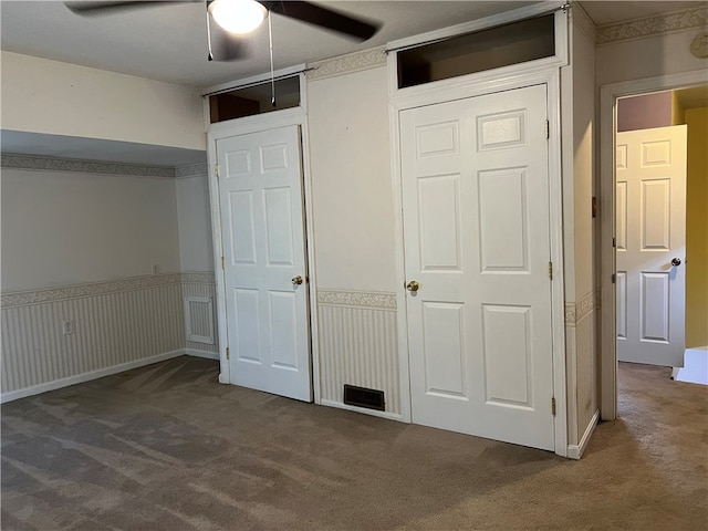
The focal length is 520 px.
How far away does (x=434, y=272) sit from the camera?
10.4ft

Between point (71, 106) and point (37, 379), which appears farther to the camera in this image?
point (37, 379)

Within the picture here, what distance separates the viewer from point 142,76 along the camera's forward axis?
3.70 meters

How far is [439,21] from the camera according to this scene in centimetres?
288

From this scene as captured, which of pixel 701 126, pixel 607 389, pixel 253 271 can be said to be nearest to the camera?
pixel 607 389

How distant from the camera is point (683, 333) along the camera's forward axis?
4336 mm

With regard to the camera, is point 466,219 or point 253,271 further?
point 253,271

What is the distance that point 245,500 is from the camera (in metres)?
2.54

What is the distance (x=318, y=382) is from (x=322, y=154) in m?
1.62

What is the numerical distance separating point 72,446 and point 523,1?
364 cm

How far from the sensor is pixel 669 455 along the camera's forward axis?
2.80 meters

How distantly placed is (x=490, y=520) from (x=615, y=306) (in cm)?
163

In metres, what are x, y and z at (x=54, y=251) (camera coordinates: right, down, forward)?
(-2.54, -0.12, 4.46)

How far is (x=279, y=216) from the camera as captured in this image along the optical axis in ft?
12.6

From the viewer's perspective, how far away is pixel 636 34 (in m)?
2.96

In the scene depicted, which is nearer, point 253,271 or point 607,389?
point 607,389

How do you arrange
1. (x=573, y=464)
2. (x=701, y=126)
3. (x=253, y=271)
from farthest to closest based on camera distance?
(x=701, y=126) → (x=253, y=271) → (x=573, y=464)

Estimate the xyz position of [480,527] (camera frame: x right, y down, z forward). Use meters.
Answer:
(0.54, 1.12, 2.25)

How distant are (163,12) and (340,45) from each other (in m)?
1.07

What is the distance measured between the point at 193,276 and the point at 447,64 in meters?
3.42

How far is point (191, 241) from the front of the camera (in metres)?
5.36

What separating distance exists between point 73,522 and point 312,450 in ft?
4.03

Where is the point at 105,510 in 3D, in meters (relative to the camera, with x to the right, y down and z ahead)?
(-1.18, 1.17, 2.50)
